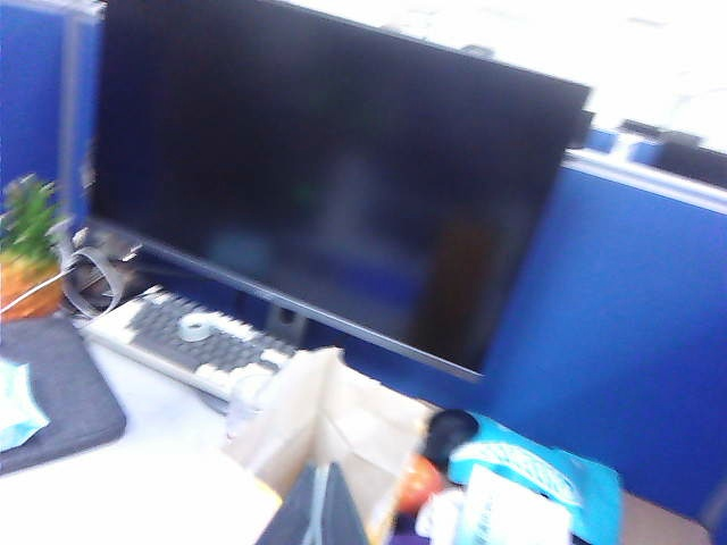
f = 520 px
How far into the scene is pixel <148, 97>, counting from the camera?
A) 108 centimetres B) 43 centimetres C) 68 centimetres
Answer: C)
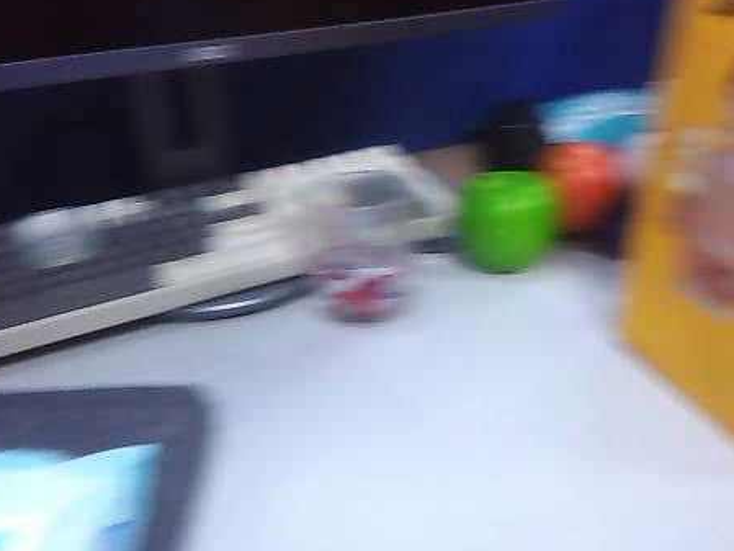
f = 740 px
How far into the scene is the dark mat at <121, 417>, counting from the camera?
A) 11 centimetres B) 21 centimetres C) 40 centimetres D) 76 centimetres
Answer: C)
